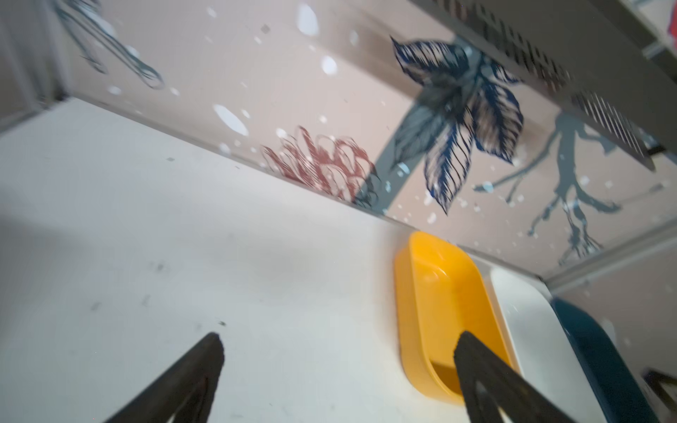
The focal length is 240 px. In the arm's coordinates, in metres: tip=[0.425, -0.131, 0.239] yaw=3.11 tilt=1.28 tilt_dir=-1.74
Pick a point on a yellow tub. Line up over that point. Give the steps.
Yellow tub: at (443, 297)
Going straight down, the gripper lands at: (238, 415)
Error right in the picture ≈ 0.328 m
Error up in the picture ≈ 0.174 m
Picture right, in the arm's axes = (cos(yaw), sin(yaw)) = (cos(3.11), sin(3.11)) = (-1.000, 0.032)
Picture up, in the arm's axes = (-sin(yaw), cos(yaw)) = (-0.032, -1.000)
Move = error right × picture right + error up × picture up = 0.328 × (-1.000, 0.032) + 0.174 × (-0.032, -1.000) = (-0.334, -0.164) m
New position = tip + move = (0.425, -0.131) + (-0.334, -0.164) = (0.091, -0.295) m
Distance to move = √((-0.334)² + (-0.164)²) = 0.372 m
Lined up before moving (within 0.02 m)? 0.372 ≥ 0.02, so no
